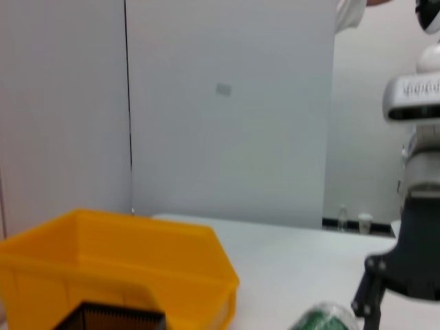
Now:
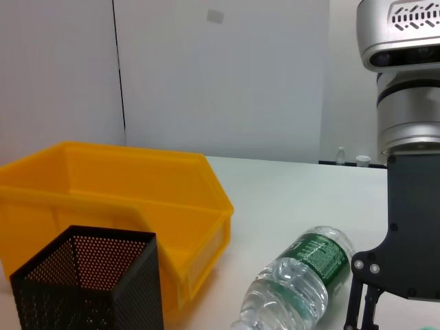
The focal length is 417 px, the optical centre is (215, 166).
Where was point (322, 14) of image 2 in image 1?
[323, 88]
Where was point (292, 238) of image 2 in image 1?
[297, 312]
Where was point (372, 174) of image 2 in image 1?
[374, 243]
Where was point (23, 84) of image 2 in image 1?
[41, 153]
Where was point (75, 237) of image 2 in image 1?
[85, 312]
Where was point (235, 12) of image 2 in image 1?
[241, 85]
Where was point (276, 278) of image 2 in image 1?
out of view
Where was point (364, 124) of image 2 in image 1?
[365, 184]
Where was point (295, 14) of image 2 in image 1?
[298, 88]
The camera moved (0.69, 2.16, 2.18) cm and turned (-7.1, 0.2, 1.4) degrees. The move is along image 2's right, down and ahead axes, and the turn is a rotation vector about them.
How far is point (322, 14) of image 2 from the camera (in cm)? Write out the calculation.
In image 1: (323, 88)
Lens distortion: small
With the camera's turn undone = (323, 88) rotated by (7.1, -0.2, -1.4) degrees = (322, 30)
Parallax in y = 30 - 14 = 16 px
Pixels from centre = 30 - 166 = -136 px
Depth = (focal length * move down - pixels from centre * move ahead) / parallax = (417 * 2.16 - (-136) * 2.18) / 16 = (900.72 - (-296.48)) / 16 = 1197.2 / 16 = 74.8 cm
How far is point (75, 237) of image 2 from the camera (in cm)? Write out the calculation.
In image 1: (85, 312)
Lens distortion: small
With the camera's turn undone = (85, 312) rotated by (7.1, -0.2, -1.4) degrees = (91, 259)
Parallax in y = 259 - 237 = 22 px
Pixels from centre = 259 - 166 = 93 px
Depth = (focal length * move down - pixels from centre * move ahead) / parallax = (417 * 2.16 - 93 * 2.18) / 22 = (900.72 - 202.74) / 22 = 697.98 / 22 = 31.7 cm
